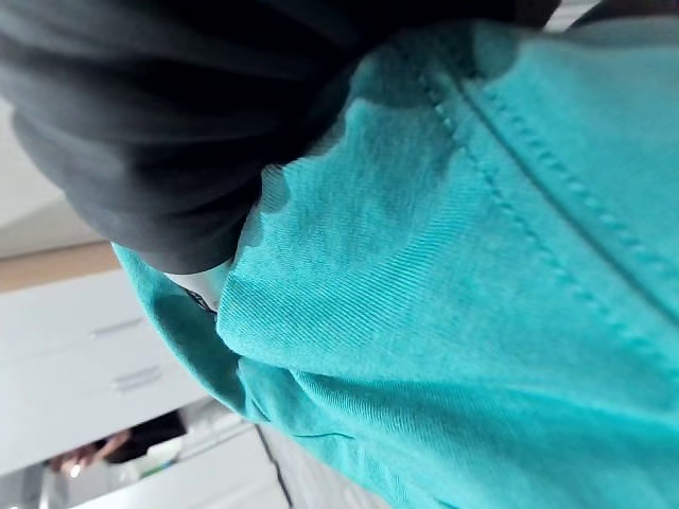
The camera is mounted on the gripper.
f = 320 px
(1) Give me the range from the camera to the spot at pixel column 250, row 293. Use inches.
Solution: Approximately 2.9 inches
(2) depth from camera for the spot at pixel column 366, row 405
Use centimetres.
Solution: Approximately 7.3 centimetres
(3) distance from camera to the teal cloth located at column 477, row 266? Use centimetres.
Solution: Approximately 5.8 centimetres
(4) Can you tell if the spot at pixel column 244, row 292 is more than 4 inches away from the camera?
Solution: Nope
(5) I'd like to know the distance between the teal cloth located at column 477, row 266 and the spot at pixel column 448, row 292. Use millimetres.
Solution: Approximately 7 millimetres
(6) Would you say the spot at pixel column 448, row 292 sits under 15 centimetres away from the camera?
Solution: Yep
